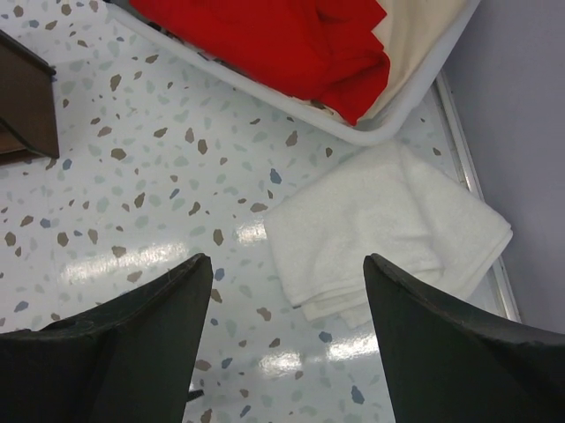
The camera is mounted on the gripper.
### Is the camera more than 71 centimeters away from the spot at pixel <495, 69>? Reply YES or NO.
NO.

